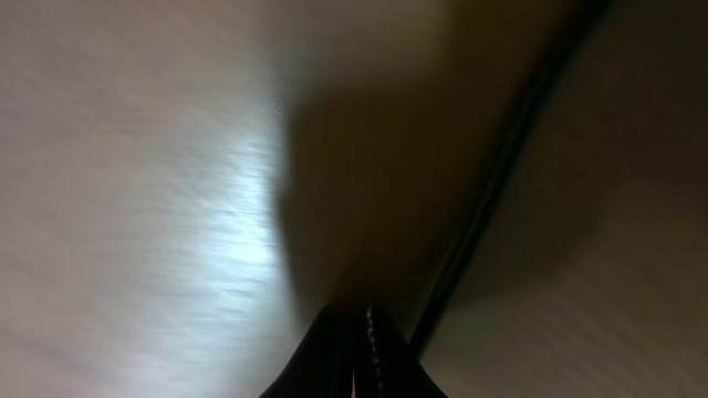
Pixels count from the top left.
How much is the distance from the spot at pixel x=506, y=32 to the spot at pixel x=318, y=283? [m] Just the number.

0.069

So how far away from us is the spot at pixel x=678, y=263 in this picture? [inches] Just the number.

3.3

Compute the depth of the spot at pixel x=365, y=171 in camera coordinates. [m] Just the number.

0.079

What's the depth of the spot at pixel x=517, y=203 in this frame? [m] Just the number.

0.081

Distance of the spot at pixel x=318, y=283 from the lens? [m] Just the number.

0.091

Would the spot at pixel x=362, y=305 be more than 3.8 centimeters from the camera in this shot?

yep

